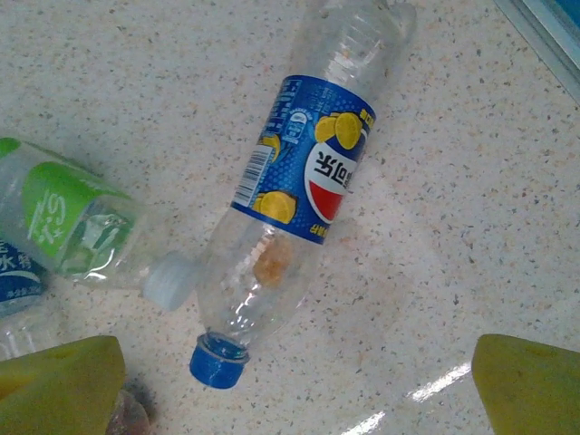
pixel (246, 61) depth from viewpoint (centimetres) = 24.3
pixel (123, 36) distance to camera (centimetres) = 25.6
pixel (141, 406) z distance from camera (centimetres) = 23.0
depth reading for pixel (369, 44) (centimetres) = 18.1
extra depth of pixel (109, 198) over pixel (32, 358) (centimetres) = 12.8
